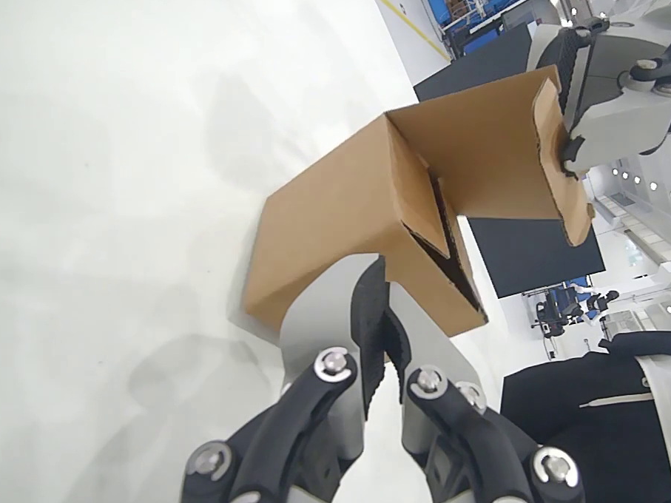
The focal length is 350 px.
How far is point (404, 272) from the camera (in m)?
0.148
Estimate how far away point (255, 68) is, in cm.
23.0
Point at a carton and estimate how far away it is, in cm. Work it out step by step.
Pixel: (482, 149)
Endpoints: (247, 272), (578, 178)
Size in the image = sqrt((578 - 247)^2 + (272 - 178)^2) = 344 px
Actual size ≈ 15.3 cm
Distance = focal length * actual size / size in the image = 350 * 15.3 / 344 = 15.6 cm
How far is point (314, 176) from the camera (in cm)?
18.2
